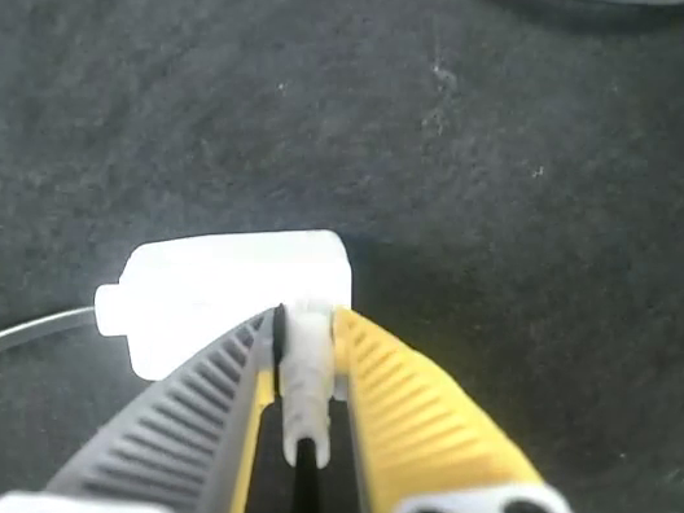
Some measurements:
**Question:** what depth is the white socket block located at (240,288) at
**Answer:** 5.3 in

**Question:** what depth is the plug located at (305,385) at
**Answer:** 4.7 in

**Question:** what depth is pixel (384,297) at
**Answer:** 5.4 in

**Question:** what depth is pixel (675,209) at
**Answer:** 5.1 in

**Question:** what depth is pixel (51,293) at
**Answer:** 5.3 in

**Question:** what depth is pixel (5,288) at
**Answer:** 5.2 in

